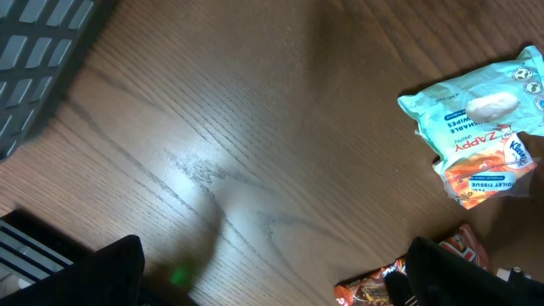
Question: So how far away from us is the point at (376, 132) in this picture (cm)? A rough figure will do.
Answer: 28

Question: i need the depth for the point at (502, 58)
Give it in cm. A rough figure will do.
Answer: 26

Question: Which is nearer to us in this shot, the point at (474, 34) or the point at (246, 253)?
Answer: point at (474, 34)

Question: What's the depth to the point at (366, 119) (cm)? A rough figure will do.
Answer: 28

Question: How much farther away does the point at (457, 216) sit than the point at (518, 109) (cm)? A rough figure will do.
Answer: 7

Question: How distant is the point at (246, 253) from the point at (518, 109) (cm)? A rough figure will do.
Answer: 31

